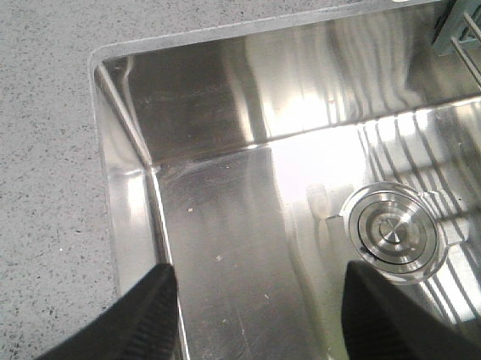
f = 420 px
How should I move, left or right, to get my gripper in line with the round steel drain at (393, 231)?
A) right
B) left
A)
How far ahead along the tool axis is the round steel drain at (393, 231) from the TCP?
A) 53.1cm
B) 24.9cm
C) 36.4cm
C)
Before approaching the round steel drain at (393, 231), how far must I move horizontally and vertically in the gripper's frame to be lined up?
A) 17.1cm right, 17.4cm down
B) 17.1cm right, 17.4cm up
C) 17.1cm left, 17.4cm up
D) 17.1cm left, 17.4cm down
A)
